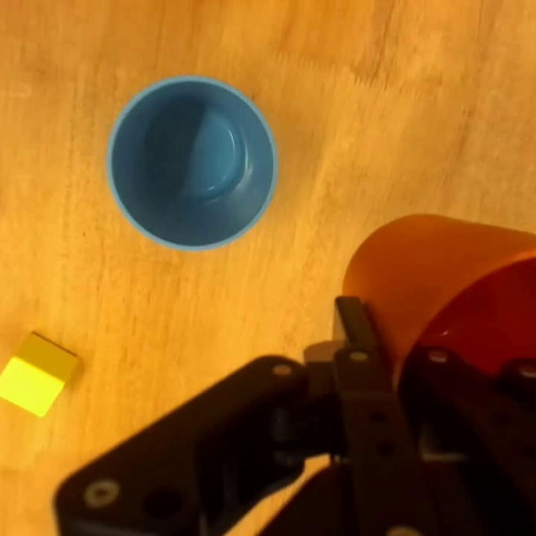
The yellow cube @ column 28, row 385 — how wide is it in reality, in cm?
I'd estimate 3.4 cm.
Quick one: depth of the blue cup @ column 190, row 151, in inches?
12.7 in, roughly.
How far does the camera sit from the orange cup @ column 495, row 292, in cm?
20.2 cm from the camera.
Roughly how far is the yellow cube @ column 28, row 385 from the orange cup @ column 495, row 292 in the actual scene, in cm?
Around 26.7 cm, point to point.
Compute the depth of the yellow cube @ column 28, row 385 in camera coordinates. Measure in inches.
I'd estimate 12.9 in.
